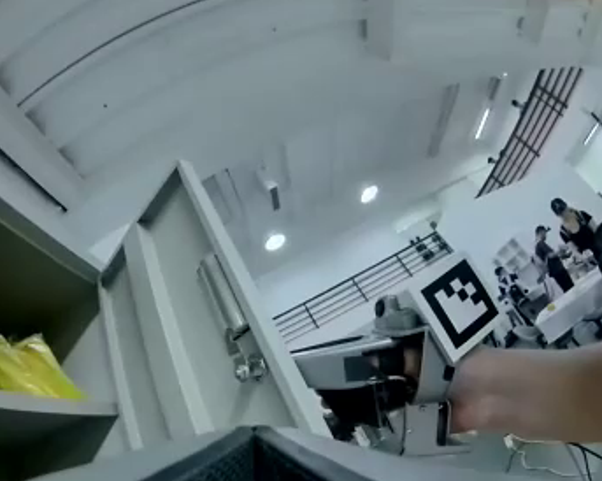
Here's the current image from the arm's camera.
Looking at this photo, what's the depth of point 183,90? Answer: approx. 1.16 m
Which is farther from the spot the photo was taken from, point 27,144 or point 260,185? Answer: point 260,185
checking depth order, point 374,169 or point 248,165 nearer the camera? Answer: point 248,165
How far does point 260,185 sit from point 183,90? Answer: approx. 3.86 m
